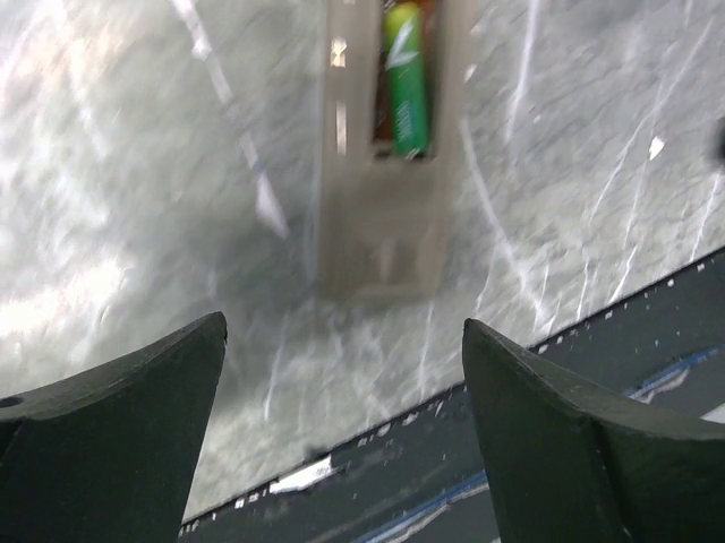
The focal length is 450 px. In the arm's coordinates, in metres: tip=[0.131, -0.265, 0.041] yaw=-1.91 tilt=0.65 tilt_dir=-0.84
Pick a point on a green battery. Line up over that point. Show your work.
Green battery: pixel (403, 19)
Going straight down, the gripper lands at: (319, 294)
Gap right in the picture ≈ 0.022 m
Gap up in the picture ≈ 0.095 m
Picture right, in the arm's axes = (cos(yaw), sin(yaw)) = (cos(-1.91), sin(-1.91)) = (-0.333, -0.943)
Picture up, in the arm's axes = (-sin(yaw), cos(yaw)) = (0.943, -0.333)
Move = gap right · picture right + gap up · picture up = 0.022 · (-0.333, -0.943) + 0.095 · (0.943, -0.333) = (0.082, -0.052) m
New position = tip + move = (0.131, -0.265) + (0.082, -0.052) = (0.213, -0.317) m
Distance to move = √(0.082² + (-0.052)²) = 0.097 m
Lined up before moving (within 0.02 m)? 0.097 ≥ 0.02, so no
